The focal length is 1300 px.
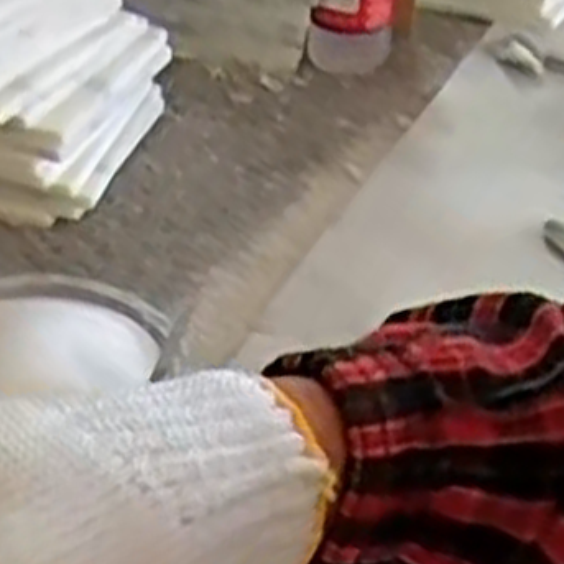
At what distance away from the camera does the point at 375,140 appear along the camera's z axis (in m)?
0.945

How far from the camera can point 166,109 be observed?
0.970 m

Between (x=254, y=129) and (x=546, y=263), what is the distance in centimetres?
25.6

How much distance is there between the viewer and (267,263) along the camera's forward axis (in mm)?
798

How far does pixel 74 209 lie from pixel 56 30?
112 mm

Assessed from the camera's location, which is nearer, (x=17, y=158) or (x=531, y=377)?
(x=531, y=377)

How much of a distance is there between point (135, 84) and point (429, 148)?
0.683 ft

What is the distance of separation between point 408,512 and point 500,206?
1.877 feet

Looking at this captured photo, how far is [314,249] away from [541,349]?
0.481 meters

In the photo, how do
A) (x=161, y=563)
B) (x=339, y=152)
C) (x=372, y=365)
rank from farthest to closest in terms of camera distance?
(x=339, y=152) > (x=372, y=365) > (x=161, y=563)

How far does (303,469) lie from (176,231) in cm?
57.9

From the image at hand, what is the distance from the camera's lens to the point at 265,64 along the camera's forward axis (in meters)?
1.029

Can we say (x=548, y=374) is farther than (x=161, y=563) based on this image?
Yes

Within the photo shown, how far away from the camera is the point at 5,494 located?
0.781 ft

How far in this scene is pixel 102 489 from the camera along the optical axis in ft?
0.800

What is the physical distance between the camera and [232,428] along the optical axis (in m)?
0.269

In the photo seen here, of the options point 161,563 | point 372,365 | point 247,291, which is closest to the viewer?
point 161,563

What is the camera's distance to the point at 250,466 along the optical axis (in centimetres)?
26.7

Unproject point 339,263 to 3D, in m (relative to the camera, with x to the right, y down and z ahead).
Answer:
(0.035, -0.011, 0.787)

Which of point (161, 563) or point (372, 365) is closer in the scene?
point (161, 563)

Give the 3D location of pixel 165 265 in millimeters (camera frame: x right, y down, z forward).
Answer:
(-73, -10, 813)

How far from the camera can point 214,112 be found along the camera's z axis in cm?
96.7

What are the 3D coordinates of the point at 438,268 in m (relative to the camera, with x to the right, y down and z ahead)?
(0.095, -0.008, 0.798)
